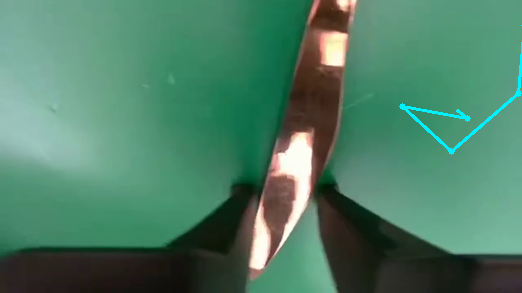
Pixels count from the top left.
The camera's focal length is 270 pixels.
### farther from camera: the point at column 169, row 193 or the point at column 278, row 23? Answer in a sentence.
Out of the point at column 169, row 193 and the point at column 278, row 23, the one further from the camera is the point at column 169, row 193.

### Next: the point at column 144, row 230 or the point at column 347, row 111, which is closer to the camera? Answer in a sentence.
The point at column 144, row 230 and the point at column 347, row 111 differ in depth, and the closer of them is the point at column 347, row 111.

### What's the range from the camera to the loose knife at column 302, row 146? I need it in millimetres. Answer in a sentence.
From the viewpoint of this photo, the loose knife at column 302, row 146 is 93 mm away.

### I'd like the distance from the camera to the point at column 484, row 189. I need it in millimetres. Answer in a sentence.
In this image, the depth of the point at column 484, row 189 is roughly 98 mm.

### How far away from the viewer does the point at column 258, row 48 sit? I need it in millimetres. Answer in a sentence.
The z-distance from the camera to the point at column 258, row 48 is 79 mm.

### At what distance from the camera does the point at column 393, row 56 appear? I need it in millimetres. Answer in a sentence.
Measured from the camera, the point at column 393, row 56 is 80 mm away.

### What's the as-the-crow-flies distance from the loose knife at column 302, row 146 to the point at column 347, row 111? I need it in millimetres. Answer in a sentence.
A string stretched from the loose knife at column 302, row 146 to the point at column 347, row 111 would measure 19 mm.

